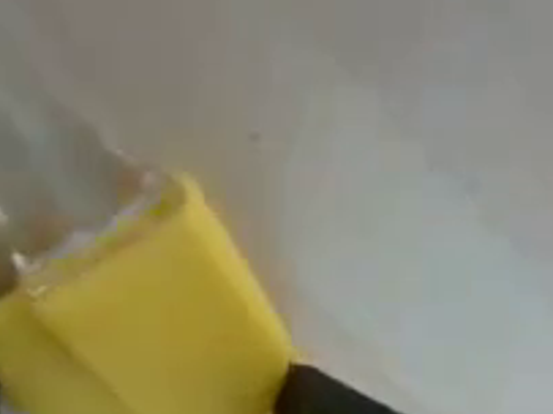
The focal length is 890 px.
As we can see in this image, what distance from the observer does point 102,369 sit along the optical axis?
0.10 metres

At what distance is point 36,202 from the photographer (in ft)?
0.30

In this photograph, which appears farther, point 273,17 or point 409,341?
point 409,341

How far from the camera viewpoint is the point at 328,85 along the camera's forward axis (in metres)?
0.09

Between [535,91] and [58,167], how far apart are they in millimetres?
51

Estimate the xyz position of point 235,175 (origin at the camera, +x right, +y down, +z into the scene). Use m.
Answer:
(-0.005, -0.003, 0.095)

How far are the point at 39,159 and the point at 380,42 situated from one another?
3.6cm

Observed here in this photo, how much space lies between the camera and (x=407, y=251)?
0.360 feet

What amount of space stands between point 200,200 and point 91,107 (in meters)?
0.01

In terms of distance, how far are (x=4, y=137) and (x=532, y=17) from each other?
54mm

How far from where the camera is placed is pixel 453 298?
0.383ft

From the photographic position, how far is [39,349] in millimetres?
94

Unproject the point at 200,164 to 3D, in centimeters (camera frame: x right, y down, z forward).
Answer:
(-0.8, -0.4, 9.3)

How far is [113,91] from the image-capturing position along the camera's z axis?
0.09 meters

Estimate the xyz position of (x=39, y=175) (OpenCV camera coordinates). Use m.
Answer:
(-0.024, -0.003, 0.090)

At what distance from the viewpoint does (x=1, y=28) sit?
8.0 cm

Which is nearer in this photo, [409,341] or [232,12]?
[232,12]

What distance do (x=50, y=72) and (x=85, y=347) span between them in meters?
0.03

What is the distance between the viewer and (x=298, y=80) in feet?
0.30
